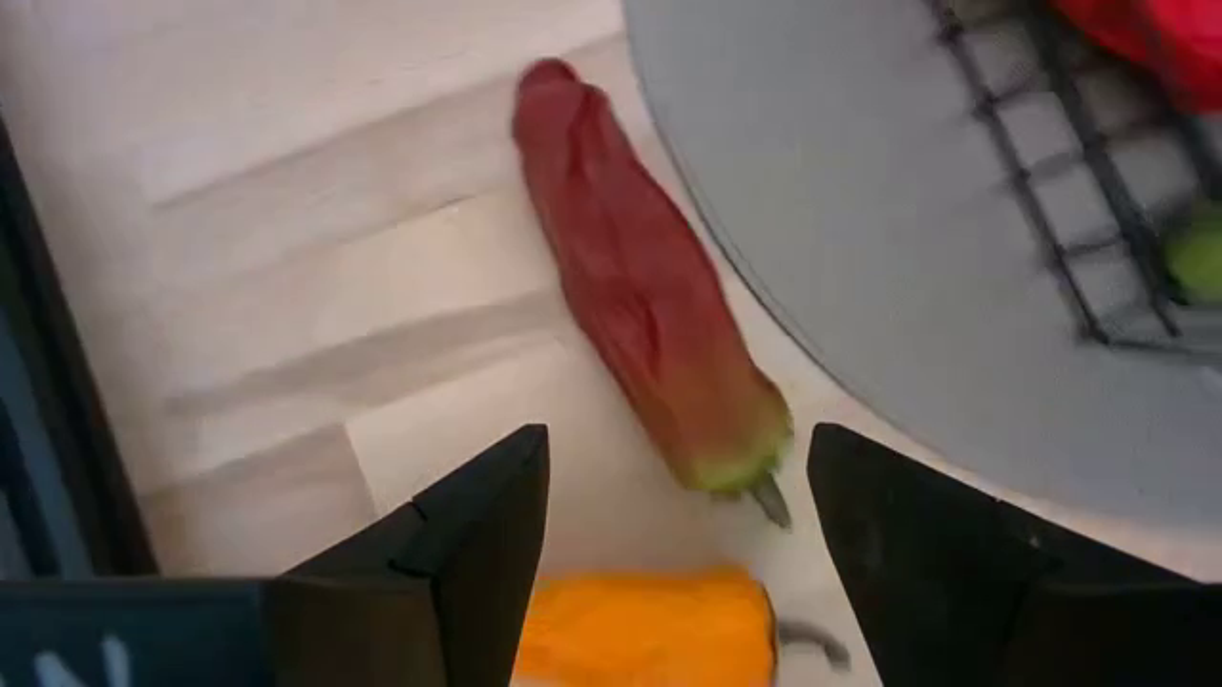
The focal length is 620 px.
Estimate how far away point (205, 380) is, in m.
0.16
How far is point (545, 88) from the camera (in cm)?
15.3
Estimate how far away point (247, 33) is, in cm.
17.3
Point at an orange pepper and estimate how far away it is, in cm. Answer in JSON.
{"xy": [640, 630], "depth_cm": 14.8}
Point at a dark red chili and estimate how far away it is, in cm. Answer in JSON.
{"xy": [640, 313], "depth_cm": 14.8}
